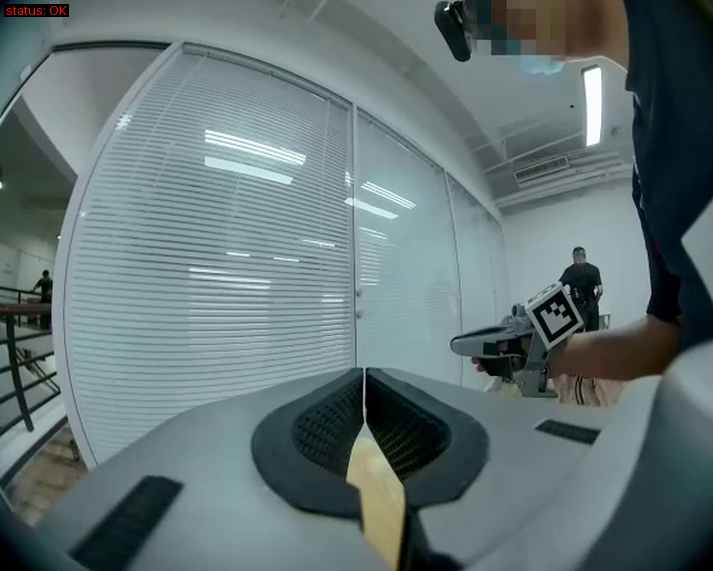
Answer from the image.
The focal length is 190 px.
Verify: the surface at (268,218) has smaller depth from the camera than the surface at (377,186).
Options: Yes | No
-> Yes
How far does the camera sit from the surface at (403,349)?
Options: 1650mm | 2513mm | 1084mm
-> 1084mm
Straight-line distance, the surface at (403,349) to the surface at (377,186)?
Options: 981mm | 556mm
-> 981mm
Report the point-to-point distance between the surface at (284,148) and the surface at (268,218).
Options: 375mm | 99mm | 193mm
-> 375mm
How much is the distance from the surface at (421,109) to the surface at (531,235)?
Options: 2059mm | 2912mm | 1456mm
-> 2912mm
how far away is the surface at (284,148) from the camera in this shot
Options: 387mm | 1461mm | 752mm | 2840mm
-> 752mm
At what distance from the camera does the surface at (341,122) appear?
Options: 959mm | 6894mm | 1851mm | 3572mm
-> 959mm
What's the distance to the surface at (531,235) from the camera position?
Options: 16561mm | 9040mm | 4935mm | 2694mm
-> 2694mm
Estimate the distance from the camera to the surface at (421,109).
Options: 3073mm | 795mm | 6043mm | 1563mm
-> 1563mm
